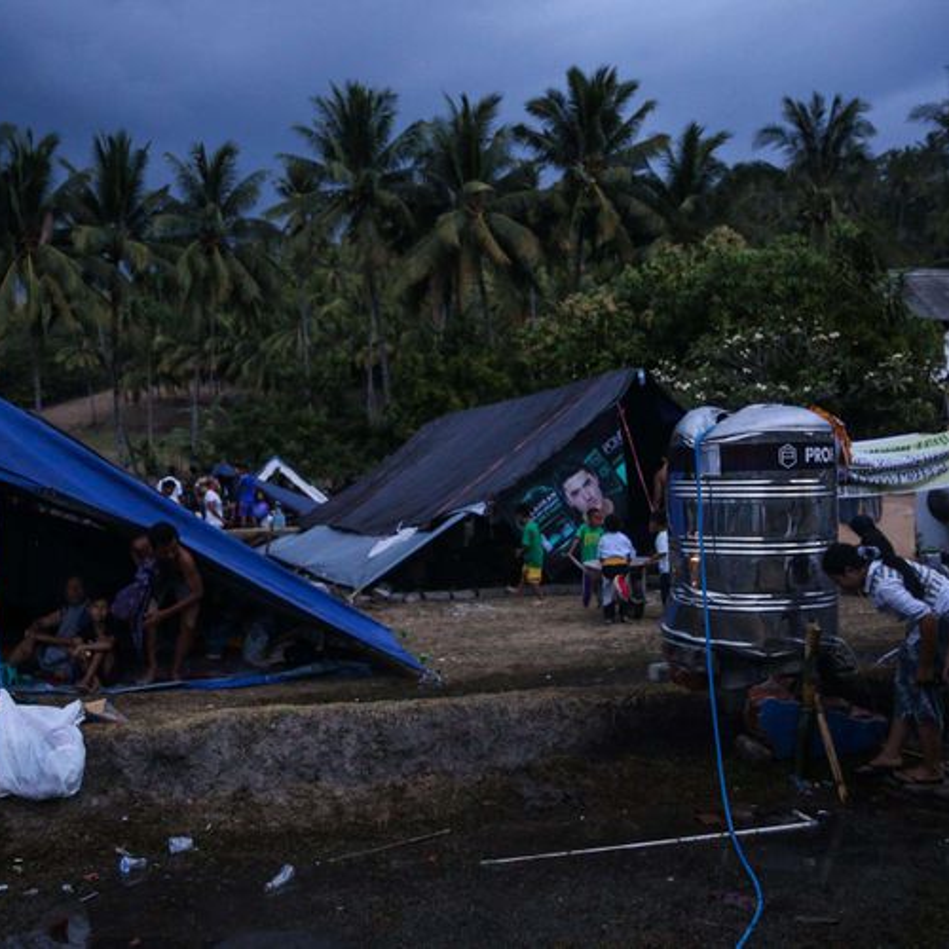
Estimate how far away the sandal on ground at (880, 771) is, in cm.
614.1
